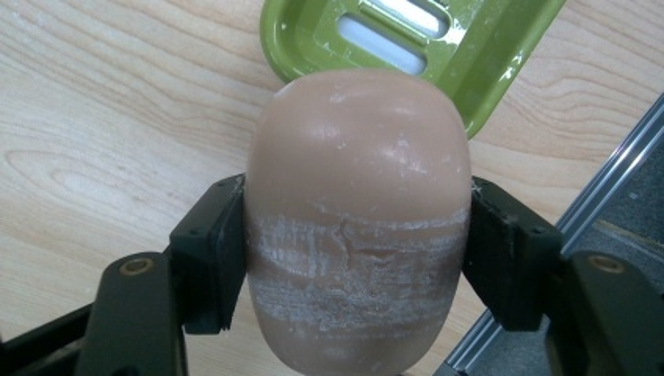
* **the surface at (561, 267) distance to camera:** 70mm
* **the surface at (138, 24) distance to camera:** 148mm
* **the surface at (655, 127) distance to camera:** 843mm
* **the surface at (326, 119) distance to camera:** 68mm
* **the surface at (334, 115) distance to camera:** 68mm
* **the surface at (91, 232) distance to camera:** 184mm
